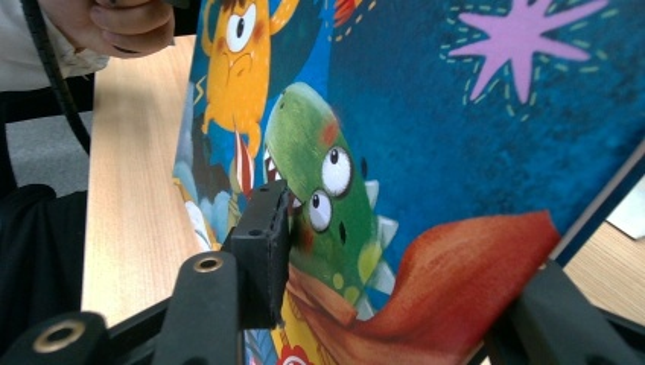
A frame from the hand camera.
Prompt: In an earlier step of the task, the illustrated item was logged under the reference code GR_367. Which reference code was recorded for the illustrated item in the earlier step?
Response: Reference code GR_367.

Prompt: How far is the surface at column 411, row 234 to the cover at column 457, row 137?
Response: ~2.1 cm

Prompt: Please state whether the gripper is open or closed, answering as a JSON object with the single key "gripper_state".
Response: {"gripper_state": "open"}

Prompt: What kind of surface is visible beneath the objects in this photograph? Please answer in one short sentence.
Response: The surface is a light-coloured tabletop with a wood-grain finish.

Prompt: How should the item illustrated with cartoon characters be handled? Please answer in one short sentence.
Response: It should be held gently but securely by its edges to avoid scratching or bending the printed surface.

